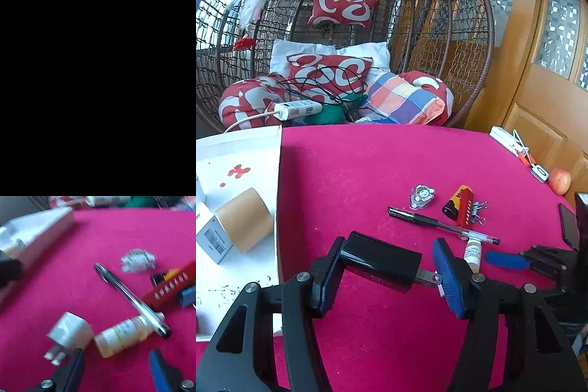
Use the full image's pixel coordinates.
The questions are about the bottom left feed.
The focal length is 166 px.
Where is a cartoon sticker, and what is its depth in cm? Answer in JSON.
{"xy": [139, 260], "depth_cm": 19.2}
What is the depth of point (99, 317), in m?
0.162
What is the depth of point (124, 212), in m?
0.351
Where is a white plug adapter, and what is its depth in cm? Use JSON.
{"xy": [70, 334], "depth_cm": 12.1}
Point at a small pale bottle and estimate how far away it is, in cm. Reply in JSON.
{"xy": [121, 337], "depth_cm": 12.4}
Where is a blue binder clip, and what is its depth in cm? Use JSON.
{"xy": [194, 296], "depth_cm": 14.8}
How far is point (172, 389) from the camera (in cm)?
7.2
